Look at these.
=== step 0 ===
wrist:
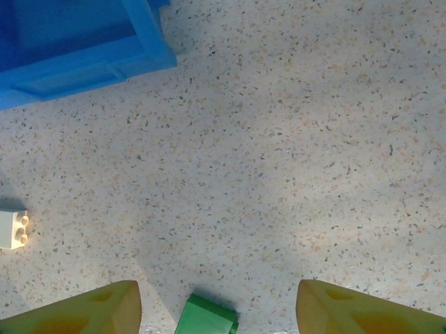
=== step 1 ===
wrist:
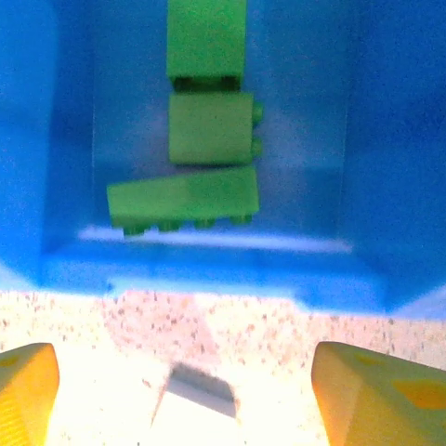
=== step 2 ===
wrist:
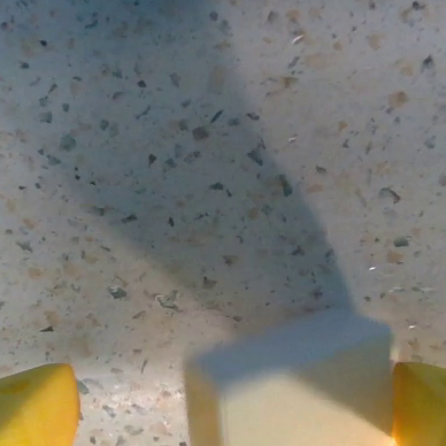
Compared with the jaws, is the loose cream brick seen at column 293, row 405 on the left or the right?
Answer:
Right.
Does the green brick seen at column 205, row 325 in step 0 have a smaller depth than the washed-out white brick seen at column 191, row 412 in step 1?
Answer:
Nope.
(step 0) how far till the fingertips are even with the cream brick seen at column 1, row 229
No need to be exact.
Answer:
151 millimeters.
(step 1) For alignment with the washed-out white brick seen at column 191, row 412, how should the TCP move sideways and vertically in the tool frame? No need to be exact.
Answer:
Right 5 millimeters; down 93 millimeters.
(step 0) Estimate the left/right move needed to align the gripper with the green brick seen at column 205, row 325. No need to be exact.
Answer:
Left 7 millimeters.
